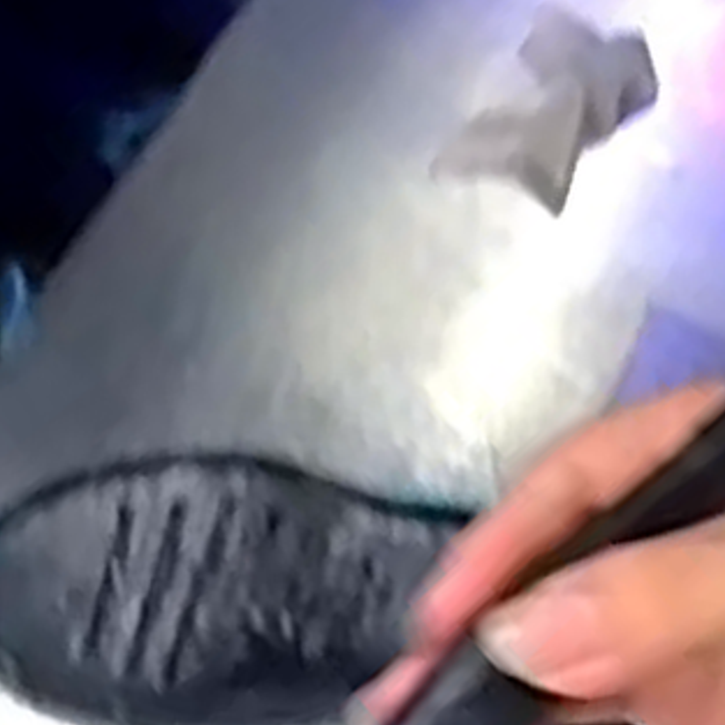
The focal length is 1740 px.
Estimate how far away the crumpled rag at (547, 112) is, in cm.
64.7
